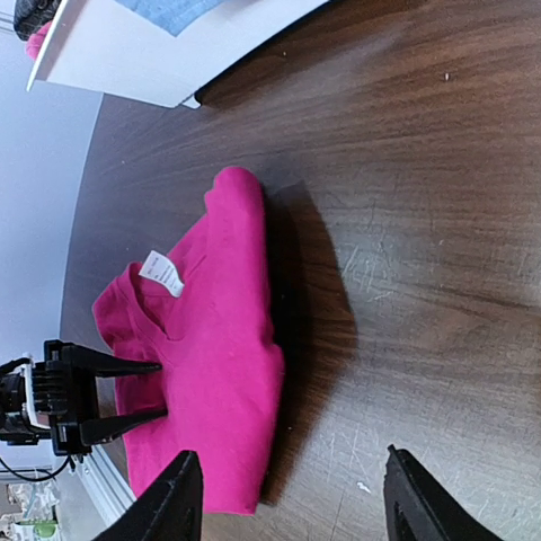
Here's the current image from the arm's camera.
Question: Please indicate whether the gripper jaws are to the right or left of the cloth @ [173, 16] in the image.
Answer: Right.

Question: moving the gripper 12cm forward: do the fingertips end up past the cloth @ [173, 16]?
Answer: No.

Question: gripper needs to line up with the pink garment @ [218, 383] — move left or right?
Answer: Left.

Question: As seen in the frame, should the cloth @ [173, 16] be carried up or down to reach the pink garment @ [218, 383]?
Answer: Down.

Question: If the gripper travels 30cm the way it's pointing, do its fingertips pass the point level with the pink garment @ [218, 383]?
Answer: Yes.

